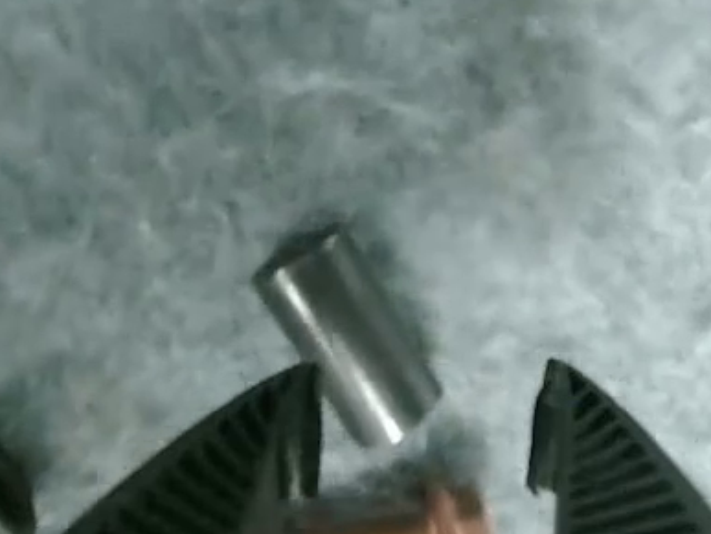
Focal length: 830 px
How far does point (673, 155) lie from the point of view of this shot? In mm, please. Tell me briefly. The distance from the camera to point (673, 155) is 154mm.
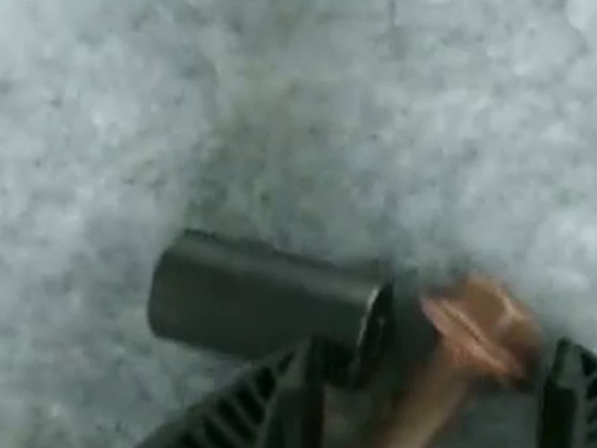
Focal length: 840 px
How far does the black sleeve near (265, 298) lie from the point of view of this shot? In mm, please. Tell me briefly. The distance from the camera to the black sleeve near (265, 298) is 126mm.
